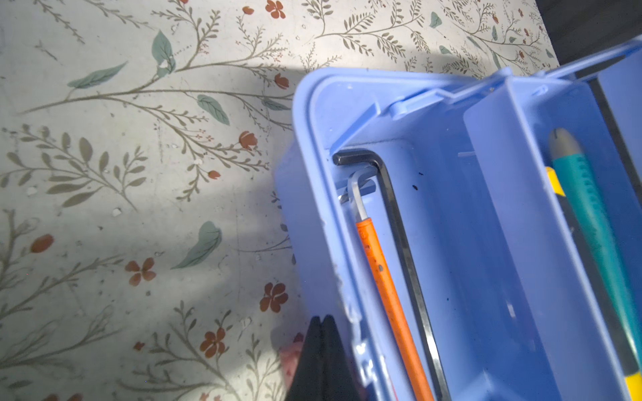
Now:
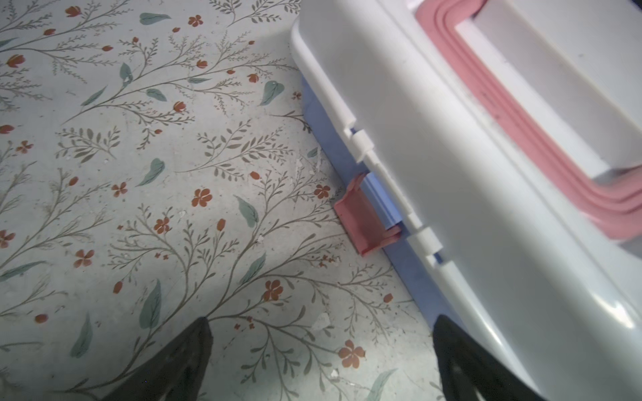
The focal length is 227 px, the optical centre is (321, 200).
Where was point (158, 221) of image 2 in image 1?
[208, 333]
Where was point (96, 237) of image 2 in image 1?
[88, 365]
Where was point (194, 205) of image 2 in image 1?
[262, 308]
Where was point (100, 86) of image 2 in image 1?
[113, 59]
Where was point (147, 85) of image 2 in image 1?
[200, 88]
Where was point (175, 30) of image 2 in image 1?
[246, 11]
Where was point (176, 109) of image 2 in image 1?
[242, 143]
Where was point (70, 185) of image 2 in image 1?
[35, 252]
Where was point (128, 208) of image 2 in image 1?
[156, 308]
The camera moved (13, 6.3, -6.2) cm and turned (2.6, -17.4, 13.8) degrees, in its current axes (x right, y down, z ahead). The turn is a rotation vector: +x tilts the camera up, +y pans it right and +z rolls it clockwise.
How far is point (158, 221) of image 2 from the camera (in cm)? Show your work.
In image 1: (208, 333)
Lens distortion: small, but non-square pixels can throw off triangulation
Estimated depth ≈ 18.7 cm
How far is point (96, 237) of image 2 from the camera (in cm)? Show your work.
In image 1: (88, 365)
Lens distortion: small, but non-square pixels can throw off triangulation
Estimated depth ≈ 17.9 cm
